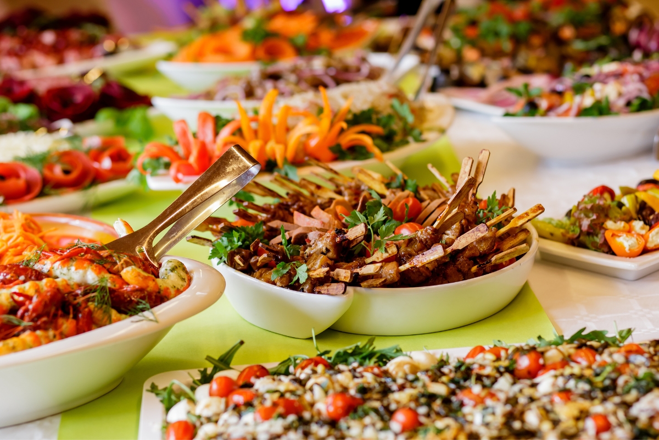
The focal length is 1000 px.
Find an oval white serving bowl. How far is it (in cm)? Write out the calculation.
Location: (436, 302)
Endpoints: (331, 328), (527, 278)
Size in pixels = √((527 − 331)² + (328 − 278)²) = 202 px
Physical size ≈ 18.9 cm
Depth = focal length × physical size / size in pixels = 1000 × 18.9 / 202 = 93.6 cm
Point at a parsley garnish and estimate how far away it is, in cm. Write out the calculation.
Location: (236, 241)
Endpoints: (208, 255), (262, 226)
Size in pixels = √((262 − 208)² + (255 − 226)²) = 61 px
Physical size ≈ 6.0 cm
Depth = focal length × physical size / size in pixels = 1000 × 6.0 / 61 = 98.4 cm
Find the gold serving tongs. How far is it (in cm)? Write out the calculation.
Location: (191, 205)
Endpoints: (128, 253), (252, 158)
Size in pixels = √((252 − 128)² + (253 − 158)²) = 156 px
Physical size ≈ 14.9 cm
Depth = focal length × physical size / size in pixels = 1000 × 14.9 / 156 = 95.5 cm
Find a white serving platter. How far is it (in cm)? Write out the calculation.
Location: (336, 165)
Endpoints: (150, 187), (439, 137)
Size in pixels = √((439 − 150)² + (187 − 137)²) = 293 px
Physical size ≈ 38.1 cm
Depth = focal length × physical size / size in pixels = 1000 × 38.1 / 293 = 130.0 cm
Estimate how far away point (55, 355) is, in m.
0.798
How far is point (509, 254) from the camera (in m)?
0.934
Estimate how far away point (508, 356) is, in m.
0.838
